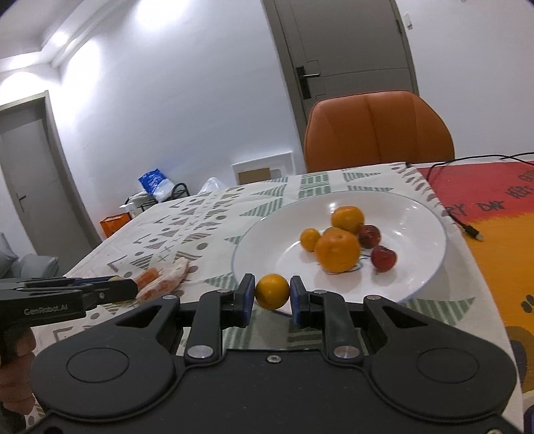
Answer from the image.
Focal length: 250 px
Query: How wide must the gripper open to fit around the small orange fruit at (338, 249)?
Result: 0.042 m
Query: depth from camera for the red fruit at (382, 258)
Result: 0.207 m
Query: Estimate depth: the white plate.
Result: 0.232 m
